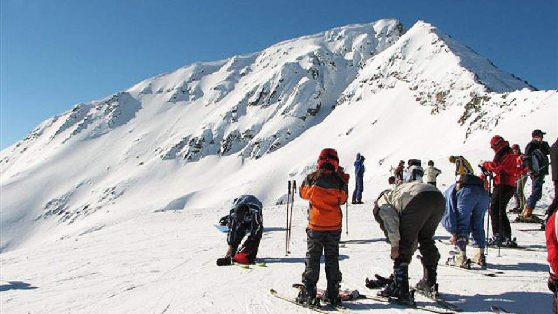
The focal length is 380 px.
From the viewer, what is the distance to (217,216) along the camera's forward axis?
15133 millimetres

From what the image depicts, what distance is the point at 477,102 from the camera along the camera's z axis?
42750 millimetres

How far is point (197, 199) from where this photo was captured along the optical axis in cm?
7369

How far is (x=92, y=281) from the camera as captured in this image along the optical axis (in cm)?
689

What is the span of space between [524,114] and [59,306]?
29547 millimetres

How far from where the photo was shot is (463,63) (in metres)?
57.3

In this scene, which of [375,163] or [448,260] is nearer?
[448,260]

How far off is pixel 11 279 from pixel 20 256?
132 inches

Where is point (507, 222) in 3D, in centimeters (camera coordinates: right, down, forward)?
(454, 130, 760)

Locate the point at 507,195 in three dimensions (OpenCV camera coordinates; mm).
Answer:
(4469, 744, 7465)

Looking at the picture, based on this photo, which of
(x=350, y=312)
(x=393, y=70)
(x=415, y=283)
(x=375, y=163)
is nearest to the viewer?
(x=350, y=312)

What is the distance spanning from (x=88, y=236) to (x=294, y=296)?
10.4 meters

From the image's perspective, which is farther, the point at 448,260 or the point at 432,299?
the point at 448,260

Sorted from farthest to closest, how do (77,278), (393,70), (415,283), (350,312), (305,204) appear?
(393,70) → (305,204) → (77,278) → (415,283) → (350,312)

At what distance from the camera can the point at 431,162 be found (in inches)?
397

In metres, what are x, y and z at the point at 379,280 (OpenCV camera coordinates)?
(1.40, 1.73, 5.35)

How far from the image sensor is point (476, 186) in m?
6.02

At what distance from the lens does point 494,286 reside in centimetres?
520

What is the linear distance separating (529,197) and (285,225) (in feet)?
22.5

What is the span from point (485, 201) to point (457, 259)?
1.03 m

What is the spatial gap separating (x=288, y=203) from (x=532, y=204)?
653 centimetres

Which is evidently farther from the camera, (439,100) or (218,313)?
(439,100)

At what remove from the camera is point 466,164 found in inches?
244
